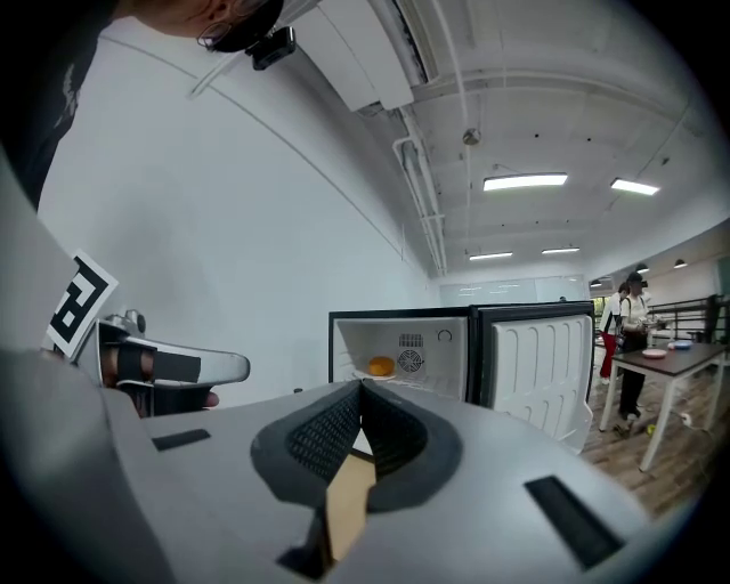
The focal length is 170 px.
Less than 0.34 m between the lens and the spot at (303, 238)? Nope.
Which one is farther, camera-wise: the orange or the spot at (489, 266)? The spot at (489, 266).
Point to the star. Can't see any star.
